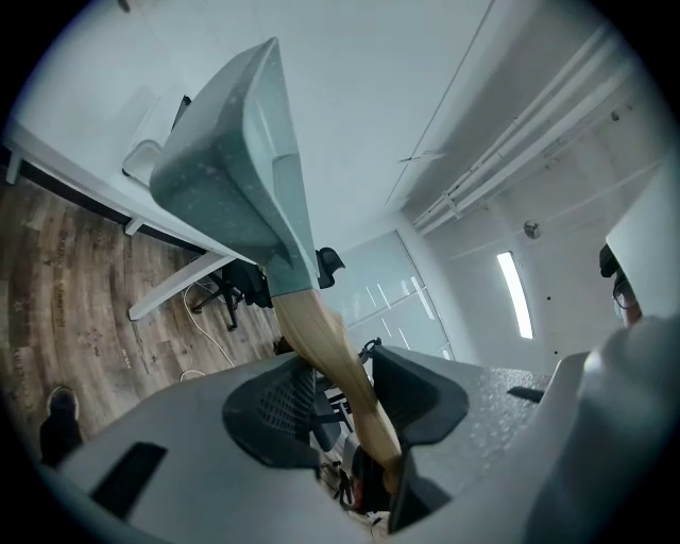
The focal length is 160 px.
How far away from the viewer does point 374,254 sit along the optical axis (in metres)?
2.651

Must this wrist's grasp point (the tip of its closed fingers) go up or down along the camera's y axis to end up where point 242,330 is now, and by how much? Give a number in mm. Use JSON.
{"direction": "down", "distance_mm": 540}

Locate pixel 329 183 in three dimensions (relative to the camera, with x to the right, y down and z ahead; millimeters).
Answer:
(-92, -729, 1238)

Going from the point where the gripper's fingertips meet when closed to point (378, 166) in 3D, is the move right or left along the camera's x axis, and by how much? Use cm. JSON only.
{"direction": "right", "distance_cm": 33.6}

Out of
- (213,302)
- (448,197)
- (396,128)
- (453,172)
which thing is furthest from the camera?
(453,172)

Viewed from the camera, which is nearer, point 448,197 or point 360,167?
point 360,167

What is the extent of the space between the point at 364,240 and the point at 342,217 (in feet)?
2.757

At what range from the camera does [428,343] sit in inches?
97.35

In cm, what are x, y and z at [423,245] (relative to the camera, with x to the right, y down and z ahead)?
(150.1, -45.1, 271.8)

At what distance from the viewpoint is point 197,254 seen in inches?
44.68

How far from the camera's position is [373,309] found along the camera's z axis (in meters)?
2.519

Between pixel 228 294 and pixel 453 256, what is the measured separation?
10.989 ft

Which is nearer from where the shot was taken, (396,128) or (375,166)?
(396,128)

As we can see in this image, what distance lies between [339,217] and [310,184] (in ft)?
2.576

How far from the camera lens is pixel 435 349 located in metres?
2.464

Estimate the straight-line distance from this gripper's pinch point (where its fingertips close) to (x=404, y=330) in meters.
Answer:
2.769

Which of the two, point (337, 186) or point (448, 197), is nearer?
point (337, 186)

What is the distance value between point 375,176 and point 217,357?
2062 millimetres

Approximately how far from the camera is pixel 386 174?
1477 mm

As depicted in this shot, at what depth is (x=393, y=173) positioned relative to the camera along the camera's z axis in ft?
4.969

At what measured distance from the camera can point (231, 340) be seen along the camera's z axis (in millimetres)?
1149

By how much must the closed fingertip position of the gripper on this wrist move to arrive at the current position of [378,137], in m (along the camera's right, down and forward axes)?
(0.266, -1.020, 0.841)

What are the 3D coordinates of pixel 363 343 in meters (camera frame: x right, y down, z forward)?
(0.368, 1.174, 2.426)

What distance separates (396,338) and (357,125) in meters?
2.750

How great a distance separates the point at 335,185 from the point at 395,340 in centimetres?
242.4

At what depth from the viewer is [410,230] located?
2747mm

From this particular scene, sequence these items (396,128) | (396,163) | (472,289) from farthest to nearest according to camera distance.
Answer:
1. (472,289)
2. (396,163)
3. (396,128)
